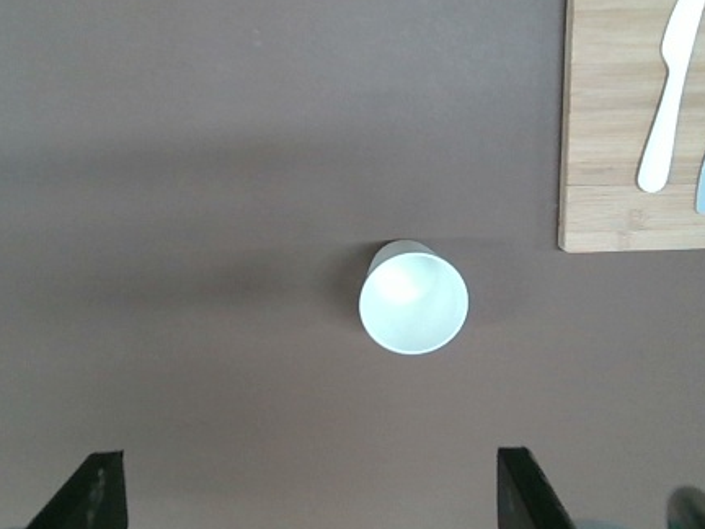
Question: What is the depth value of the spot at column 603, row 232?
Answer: Around 50.4 cm

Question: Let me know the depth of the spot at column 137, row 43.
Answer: Around 47.8 cm

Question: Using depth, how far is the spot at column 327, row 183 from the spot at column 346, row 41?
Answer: Around 11.2 cm

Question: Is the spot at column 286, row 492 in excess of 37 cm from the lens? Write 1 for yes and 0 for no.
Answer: 1

